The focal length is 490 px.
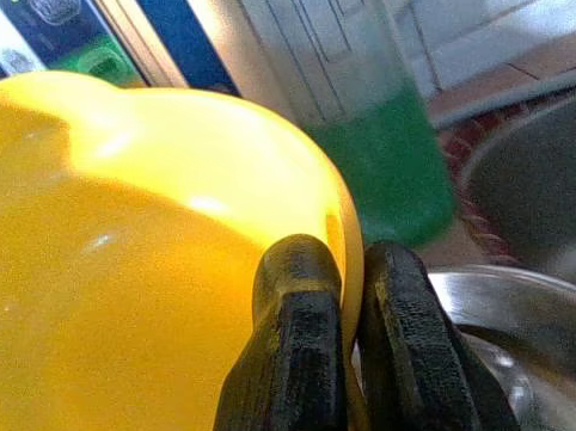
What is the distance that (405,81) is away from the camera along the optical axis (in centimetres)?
22.0

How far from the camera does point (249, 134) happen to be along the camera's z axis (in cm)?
12.6

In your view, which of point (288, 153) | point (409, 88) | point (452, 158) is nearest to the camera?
point (288, 153)

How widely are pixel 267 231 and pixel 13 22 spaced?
15.0 cm

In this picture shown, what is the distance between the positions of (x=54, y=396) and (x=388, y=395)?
0.12 m

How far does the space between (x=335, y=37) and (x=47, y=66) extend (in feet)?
0.40

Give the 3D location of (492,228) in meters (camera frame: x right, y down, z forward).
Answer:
(0.108, 0.007, 0.249)

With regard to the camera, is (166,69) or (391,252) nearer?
(391,252)

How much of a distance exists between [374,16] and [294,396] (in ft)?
0.60

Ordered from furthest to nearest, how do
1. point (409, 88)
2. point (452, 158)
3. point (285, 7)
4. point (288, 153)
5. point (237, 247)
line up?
point (452, 158) → point (409, 88) → point (285, 7) → point (237, 247) → point (288, 153)

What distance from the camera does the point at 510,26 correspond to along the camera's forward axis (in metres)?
0.38

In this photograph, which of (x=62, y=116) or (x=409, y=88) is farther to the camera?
(x=409, y=88)

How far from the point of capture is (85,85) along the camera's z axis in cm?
14.0

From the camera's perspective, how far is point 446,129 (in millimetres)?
344

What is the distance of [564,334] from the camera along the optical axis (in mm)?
150

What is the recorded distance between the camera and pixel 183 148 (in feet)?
0.47

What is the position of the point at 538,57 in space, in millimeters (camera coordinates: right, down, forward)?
(195, -123, 369)

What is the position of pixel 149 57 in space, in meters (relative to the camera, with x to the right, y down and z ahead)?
(-0.059, -0.067, 0.211)

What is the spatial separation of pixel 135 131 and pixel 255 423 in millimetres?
108

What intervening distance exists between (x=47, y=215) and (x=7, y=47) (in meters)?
0.10

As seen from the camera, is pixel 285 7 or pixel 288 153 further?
pixel 285 7

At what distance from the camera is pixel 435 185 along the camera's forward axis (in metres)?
0.24

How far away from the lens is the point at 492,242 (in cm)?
23.5
